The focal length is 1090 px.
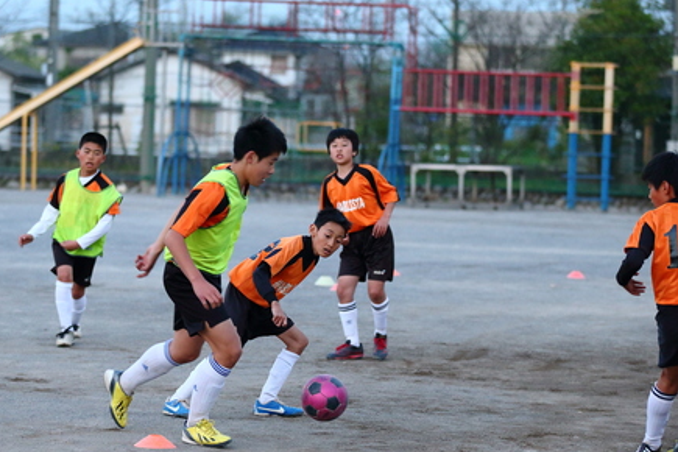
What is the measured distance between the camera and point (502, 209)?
28958mm

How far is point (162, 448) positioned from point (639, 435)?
259 cm

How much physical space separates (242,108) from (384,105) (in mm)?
4416

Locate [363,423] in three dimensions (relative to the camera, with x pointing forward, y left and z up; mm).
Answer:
(6157, -140, -1110)

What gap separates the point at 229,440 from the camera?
546 centimetres

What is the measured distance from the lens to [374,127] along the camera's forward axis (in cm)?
3299

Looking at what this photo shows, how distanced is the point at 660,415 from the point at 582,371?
8.27ft

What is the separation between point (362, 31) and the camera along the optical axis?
96.1ft

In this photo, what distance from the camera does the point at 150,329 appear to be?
30.4ft

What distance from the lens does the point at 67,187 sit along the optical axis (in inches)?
353

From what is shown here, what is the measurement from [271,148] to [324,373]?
2.54 meters

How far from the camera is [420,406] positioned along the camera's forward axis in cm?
665

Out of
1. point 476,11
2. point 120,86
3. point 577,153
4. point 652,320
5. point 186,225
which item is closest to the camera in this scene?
point 186,225

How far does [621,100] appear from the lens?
31701 millimetres

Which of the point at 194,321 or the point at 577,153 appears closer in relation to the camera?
the point at 194,321

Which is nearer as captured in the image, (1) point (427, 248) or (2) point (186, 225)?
(2) point (186, 225)

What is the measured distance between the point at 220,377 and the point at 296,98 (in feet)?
97.8

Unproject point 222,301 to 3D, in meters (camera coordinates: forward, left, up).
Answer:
(5.42, 0.58, -0.38)

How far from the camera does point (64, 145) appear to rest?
36734 millimetres

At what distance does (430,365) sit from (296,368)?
1021 mm

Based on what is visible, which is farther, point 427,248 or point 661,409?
point 427,248

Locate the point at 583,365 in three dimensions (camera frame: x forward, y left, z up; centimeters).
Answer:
(821, -183, -104)

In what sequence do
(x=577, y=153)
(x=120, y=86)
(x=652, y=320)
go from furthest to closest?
(x=120, y=86), (x=577, y=153), (x=652, y=320)
